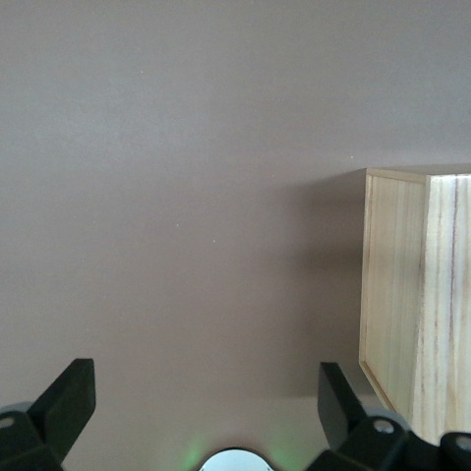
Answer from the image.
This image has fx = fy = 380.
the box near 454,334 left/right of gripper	Right
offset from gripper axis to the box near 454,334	Right: 10.6 in; down: 2.8 in
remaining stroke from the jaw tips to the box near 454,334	10.7 in
